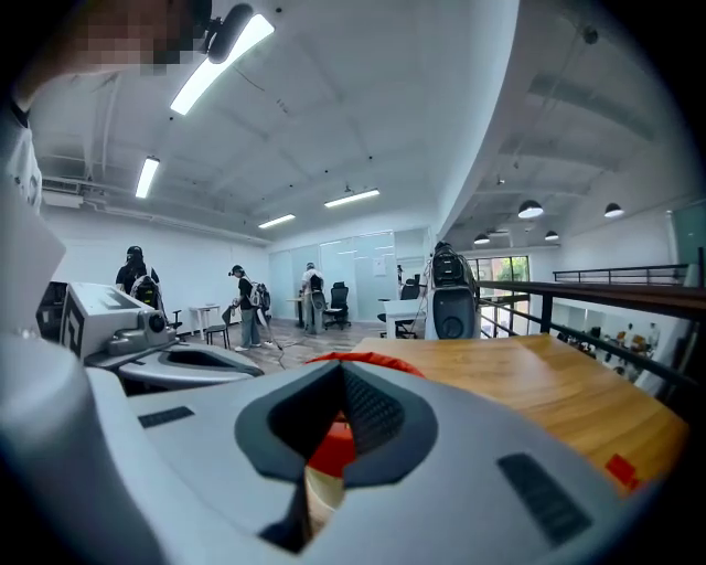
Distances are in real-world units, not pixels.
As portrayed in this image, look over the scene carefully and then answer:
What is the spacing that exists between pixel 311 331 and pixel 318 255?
7.070ft

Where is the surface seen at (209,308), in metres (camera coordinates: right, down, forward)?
(-3.174, 0.635, 3.272)

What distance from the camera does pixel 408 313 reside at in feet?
5.032

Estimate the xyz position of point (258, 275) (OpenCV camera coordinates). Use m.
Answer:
(-2.829, -0.202, 5.177)

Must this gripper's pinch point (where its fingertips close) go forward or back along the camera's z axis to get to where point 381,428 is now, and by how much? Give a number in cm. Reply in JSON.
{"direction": "back", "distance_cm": 4.6}

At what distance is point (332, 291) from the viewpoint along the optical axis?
14.262 ft

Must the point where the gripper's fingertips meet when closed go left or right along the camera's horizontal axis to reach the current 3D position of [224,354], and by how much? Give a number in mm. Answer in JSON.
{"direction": "left", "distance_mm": 96}

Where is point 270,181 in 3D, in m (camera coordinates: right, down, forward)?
(-1.657, -2.258, 3.269)

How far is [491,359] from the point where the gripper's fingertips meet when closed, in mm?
697

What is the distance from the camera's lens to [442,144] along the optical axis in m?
1.768

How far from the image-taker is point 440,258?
1.159 metres

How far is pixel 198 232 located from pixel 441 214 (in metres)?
5.743

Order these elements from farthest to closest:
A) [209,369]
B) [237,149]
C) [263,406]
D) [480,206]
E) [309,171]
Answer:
1. [480,206]
2. [309,171]
3. [237,149]
4. [209,369]
5. [263,406]

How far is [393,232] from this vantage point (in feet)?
12.838

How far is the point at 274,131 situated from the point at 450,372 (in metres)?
3.406

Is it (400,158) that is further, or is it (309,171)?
(309,171)

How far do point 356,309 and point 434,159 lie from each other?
3.708 m

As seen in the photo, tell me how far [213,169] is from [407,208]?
4370 mm

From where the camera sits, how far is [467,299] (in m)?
1.020

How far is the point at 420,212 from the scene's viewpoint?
11.862 feet

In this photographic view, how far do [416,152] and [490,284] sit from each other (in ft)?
9.031

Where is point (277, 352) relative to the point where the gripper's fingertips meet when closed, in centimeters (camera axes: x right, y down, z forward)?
(-114.2, 117.3, 253.3)

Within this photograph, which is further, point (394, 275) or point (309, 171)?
point (394, 275)

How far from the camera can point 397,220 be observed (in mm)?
3851

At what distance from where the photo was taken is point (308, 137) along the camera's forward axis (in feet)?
7.326

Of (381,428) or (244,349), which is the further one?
(244,349)

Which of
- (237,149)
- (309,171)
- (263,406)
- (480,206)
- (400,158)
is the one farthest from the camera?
(480,206)
